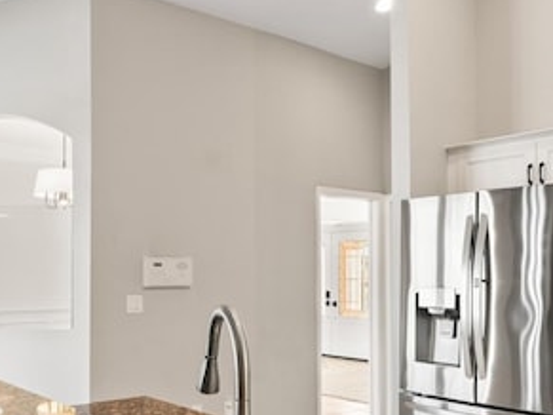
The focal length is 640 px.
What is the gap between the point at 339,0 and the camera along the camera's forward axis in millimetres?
4837

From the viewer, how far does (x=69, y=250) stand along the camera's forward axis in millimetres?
4056

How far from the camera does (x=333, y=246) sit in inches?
422

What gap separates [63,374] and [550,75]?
3.33 metres

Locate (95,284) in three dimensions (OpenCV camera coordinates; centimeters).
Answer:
(-113, 48, 384)

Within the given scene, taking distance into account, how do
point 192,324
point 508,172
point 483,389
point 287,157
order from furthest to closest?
1. point 287,157
2. point 192,324
3. point 508,172
4. point 483,389

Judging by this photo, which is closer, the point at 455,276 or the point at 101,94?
the point at 455,276

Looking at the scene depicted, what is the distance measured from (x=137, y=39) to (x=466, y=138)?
2.15 m

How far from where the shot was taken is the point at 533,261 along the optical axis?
9.84 feet

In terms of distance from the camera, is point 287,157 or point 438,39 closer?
point 438,39

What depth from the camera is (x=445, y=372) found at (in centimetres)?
320

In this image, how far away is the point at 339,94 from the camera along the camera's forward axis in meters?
5.91

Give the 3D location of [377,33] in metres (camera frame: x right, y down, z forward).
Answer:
(0.77, -1.37, 5.51)

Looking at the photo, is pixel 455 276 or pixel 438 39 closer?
pixel 455 276

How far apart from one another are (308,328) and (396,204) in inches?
82.5

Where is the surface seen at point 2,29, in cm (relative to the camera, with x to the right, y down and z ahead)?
(-185, -120, 420)

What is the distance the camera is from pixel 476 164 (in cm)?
377

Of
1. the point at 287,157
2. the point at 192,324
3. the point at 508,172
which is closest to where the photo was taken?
the point at 508,172

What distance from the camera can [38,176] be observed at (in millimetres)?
4094

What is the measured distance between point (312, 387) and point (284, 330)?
605 millimetres

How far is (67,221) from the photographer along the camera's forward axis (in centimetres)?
414

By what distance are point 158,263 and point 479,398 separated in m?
2.12

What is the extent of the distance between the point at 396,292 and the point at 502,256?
630mm
